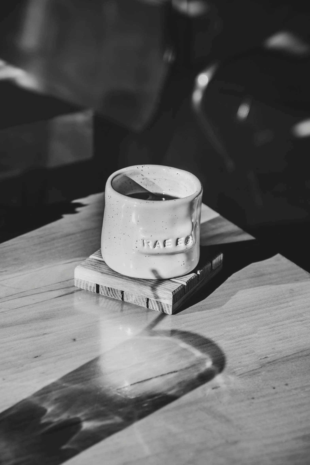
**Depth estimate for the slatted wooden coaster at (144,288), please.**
From where the picture was taken, the slatted wooden coaster at (144,288) is about 58.6 centimeters away.

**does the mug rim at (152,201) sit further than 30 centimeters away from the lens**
yes

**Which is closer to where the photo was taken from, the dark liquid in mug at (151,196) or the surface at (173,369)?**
Looking at the dark liquid in mug at (151,196) and the surface at (173,369), what sits nearer the lens is the surface at (173,369).

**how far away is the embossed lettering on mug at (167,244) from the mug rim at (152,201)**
The vector from the mug rim at (152,201) to the embossed lettering on mug at (167,244) has a length of 3.9 centimeters.

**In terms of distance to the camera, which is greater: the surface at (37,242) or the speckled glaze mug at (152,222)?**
Of the surface at (37,242) and the speckled glaze mug at (152,222), the one farther from the camera is the surface at (37,242).

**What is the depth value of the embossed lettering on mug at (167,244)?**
The embossed lettering on mug at (167,244) sits 58.2 centimeters from the camera.

